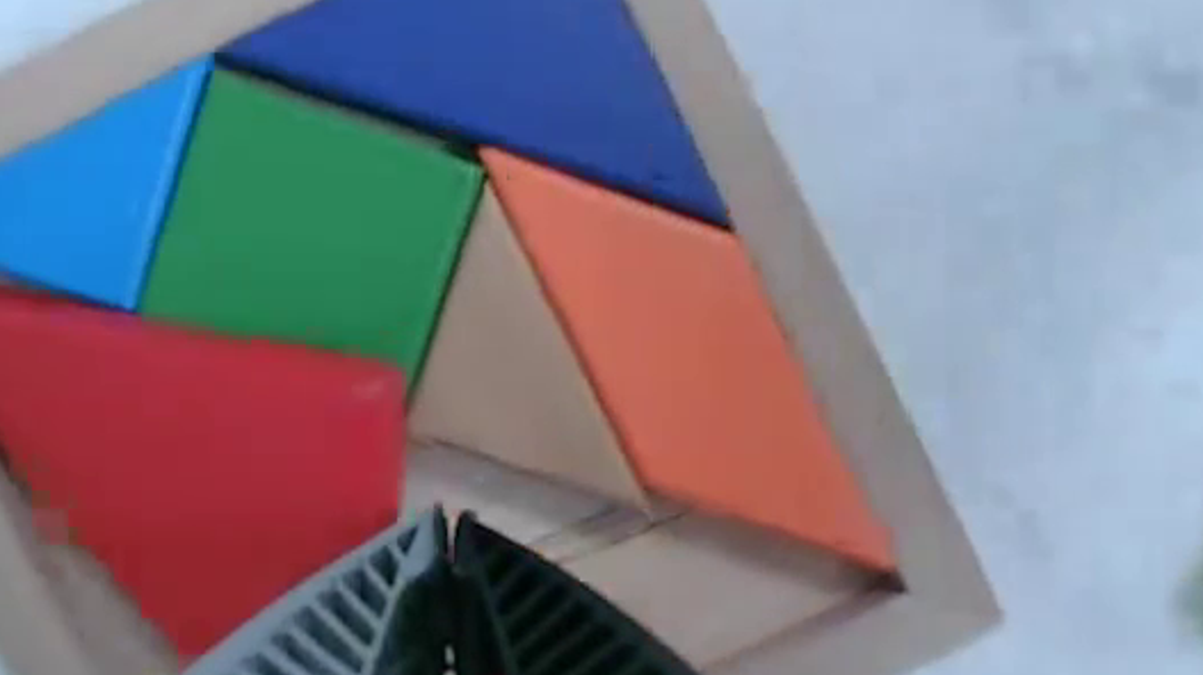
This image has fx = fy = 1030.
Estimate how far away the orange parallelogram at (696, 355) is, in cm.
12.9
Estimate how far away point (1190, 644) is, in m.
0.14
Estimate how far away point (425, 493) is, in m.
0.14
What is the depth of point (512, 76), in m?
0.13
